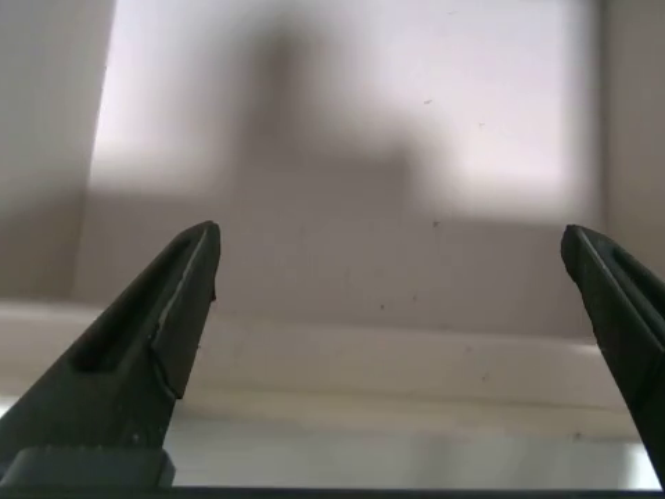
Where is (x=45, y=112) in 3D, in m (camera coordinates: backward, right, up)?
(-0.244, -0.149, 0.071)

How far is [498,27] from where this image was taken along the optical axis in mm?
281

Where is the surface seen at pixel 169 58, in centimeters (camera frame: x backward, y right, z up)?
(-29.1, -10.2, 12.0)

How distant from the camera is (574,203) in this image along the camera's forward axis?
0.28 m

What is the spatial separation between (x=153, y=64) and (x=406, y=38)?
0.16 metres

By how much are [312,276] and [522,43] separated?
0.20m

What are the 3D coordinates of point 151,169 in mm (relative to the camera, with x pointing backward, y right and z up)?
(-293, -114, 50)

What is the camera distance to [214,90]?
292mm

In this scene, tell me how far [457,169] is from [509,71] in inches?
2.85

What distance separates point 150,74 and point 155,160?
54 millimetres

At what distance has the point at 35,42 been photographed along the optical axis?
0.23m

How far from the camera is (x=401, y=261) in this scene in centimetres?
28.8

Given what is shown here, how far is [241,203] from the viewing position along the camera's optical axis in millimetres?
291

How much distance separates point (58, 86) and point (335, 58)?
0.518 ft

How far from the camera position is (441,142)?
0.29m

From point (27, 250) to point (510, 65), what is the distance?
0.983 feet

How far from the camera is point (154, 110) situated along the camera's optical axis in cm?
29.3

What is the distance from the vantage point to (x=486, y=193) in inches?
11.36
